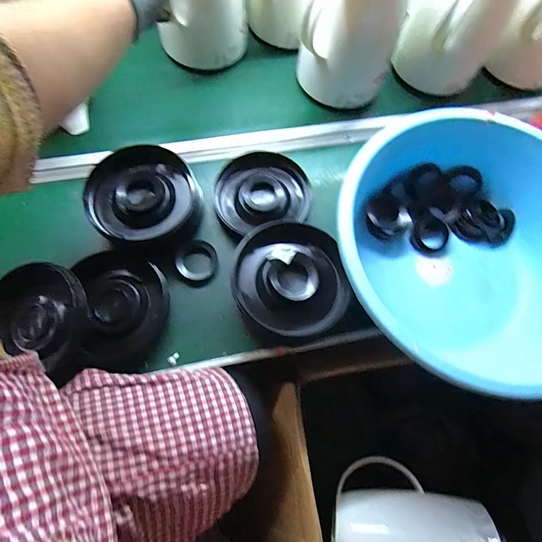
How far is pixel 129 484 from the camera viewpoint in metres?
0.368

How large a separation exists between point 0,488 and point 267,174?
18.76 inches

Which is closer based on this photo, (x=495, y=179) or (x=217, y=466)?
(x=217, y=466)

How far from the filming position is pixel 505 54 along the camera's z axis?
2.055 ft

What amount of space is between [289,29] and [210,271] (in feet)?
1.600

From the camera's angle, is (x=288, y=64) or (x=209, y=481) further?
(x=288, y=64)

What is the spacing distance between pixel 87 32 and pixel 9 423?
368mm

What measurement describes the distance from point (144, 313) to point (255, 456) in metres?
0.238

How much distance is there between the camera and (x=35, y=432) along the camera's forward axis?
0.259 m

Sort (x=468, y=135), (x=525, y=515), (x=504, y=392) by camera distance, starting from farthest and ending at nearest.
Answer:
(x=525, y=515) → (x=468, y=135) → (x=504, y=392)

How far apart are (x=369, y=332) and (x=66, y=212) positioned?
511mm

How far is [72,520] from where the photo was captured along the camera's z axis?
0.254m

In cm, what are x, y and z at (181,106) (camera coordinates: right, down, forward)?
(-16.4, -30.3, 62.6)

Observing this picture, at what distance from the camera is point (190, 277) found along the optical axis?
0.513 metres

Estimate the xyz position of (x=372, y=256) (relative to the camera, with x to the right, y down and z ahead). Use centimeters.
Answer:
(16.0, -2.4, 55.0)

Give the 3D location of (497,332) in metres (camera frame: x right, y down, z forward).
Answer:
(0.336, 0.090, 0.523)

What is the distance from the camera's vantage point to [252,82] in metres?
0.652

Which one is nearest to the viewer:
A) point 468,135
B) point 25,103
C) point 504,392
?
point 25,103

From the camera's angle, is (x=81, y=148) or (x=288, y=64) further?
(x=288, y=64)

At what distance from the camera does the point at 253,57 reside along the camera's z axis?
25.86 inches

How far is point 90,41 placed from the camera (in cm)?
35.9

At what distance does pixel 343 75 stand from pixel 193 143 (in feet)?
0.906

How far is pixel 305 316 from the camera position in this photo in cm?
46.1
